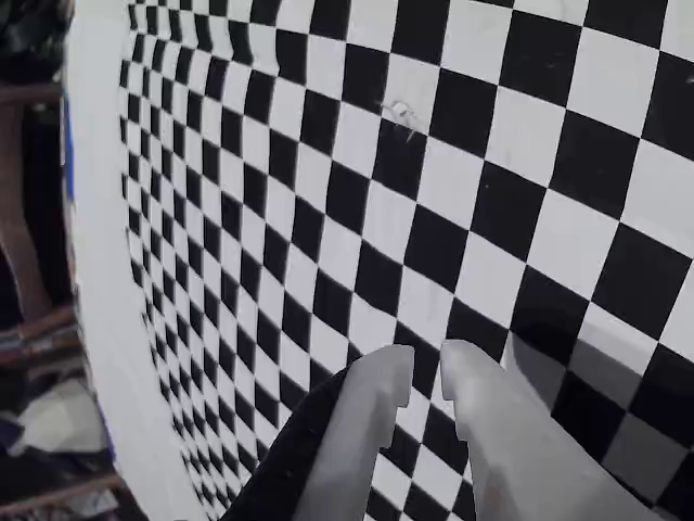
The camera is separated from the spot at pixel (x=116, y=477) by 119.6 cm.
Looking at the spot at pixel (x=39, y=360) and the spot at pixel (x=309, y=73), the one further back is the spot at pixel (x=39, y=360).
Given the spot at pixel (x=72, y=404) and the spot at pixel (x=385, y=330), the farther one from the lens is the spot at pixel (x=72, y=404).
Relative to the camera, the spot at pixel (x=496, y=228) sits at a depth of 15.2 cm.
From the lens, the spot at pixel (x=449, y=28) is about 14.8 cm away.
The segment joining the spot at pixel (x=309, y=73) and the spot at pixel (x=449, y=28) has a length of 6.5 cm.
